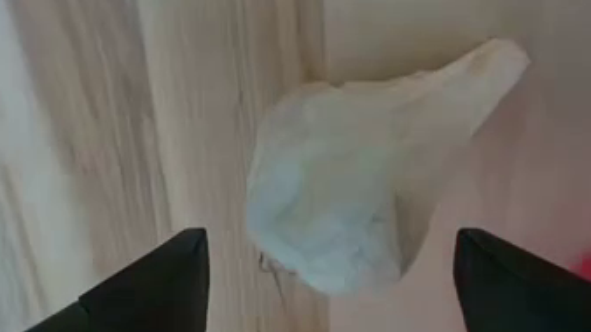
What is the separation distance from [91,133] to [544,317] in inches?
4.67

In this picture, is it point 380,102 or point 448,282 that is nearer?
point 380,102

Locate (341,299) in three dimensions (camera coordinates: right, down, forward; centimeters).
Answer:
(1.3, 3.8, 16.1)

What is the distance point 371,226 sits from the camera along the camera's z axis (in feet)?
0.35

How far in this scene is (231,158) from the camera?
0.479ft

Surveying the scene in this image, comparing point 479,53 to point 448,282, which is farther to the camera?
point 448,282

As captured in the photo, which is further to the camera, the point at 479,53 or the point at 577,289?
the point at 479,53

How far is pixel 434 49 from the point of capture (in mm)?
123

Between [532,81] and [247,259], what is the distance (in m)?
0.09

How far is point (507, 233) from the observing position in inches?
5.56

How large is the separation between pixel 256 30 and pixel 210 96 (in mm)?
21

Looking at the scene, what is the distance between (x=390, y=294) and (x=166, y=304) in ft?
0.30

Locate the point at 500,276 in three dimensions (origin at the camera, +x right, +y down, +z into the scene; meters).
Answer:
(0.032, 0.017, 0.088)

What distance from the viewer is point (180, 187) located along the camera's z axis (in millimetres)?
153

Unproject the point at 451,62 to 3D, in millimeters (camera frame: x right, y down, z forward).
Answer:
(34, -23, 124)

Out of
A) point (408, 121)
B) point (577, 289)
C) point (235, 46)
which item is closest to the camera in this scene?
point (577, 289)

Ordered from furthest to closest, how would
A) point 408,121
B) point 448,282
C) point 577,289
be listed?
point 448,282 → point 408,121 → point 577,289

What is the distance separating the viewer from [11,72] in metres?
0.15

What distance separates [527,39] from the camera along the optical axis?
0.389 feet

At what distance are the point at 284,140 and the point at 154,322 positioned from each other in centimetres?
5.0

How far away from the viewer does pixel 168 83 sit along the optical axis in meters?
0.14

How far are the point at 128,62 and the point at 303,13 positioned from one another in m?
0.05

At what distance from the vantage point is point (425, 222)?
11.3 centimetres
